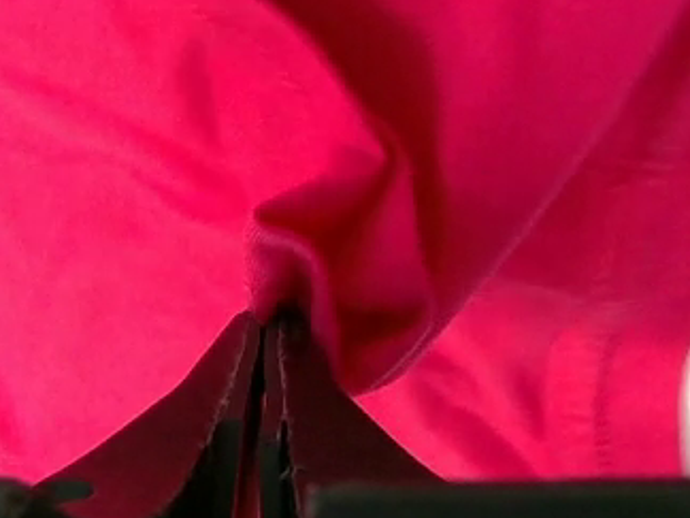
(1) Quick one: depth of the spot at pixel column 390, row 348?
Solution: Approximately 182 mm.
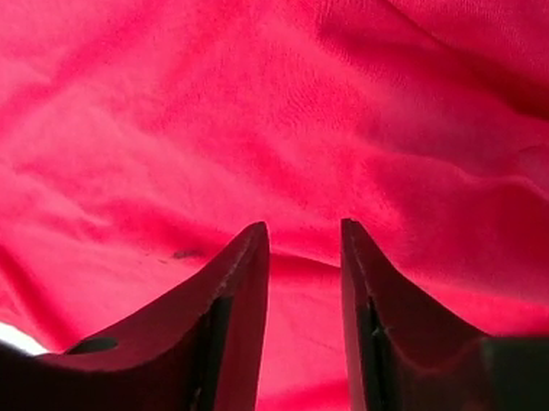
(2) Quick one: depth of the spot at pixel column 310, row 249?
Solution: Approximately 203 mm.
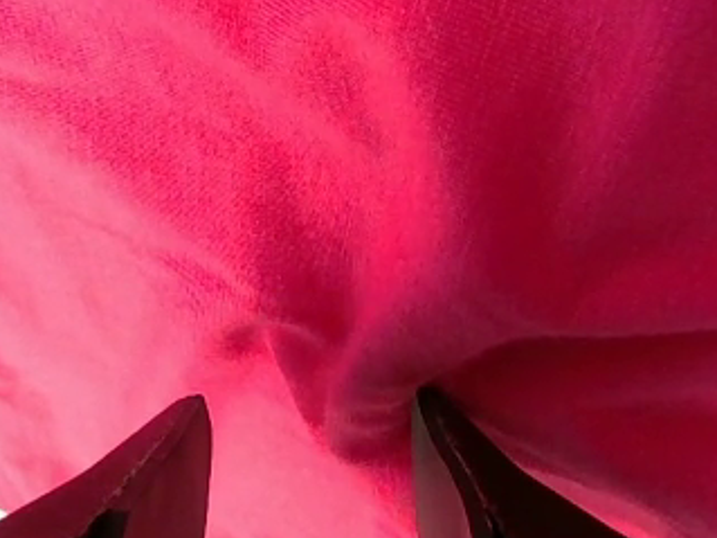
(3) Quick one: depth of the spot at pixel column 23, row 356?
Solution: Approximately 219 mm.
